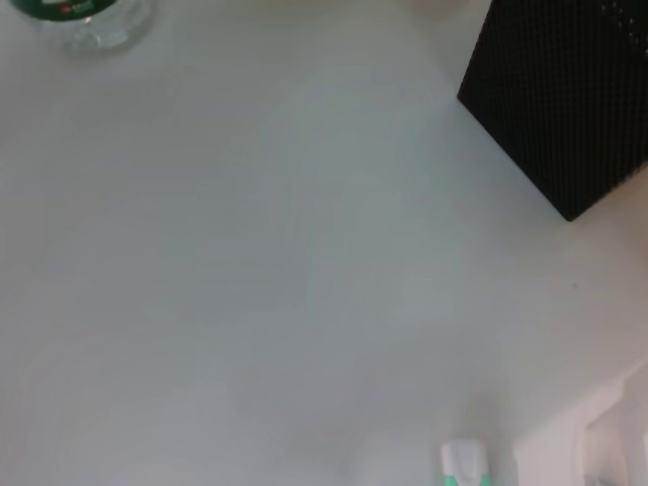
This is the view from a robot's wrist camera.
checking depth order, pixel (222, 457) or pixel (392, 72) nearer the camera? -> pixel (222, 457)
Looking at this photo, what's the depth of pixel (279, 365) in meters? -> around 0.235 meters
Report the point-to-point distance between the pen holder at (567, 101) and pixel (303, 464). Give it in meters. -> around 0.155 meters
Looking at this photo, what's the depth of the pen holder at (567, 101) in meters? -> around 0.200 meters
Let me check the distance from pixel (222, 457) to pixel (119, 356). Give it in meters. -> around 0.055 meters
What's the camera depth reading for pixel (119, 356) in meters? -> around 0.237 meters
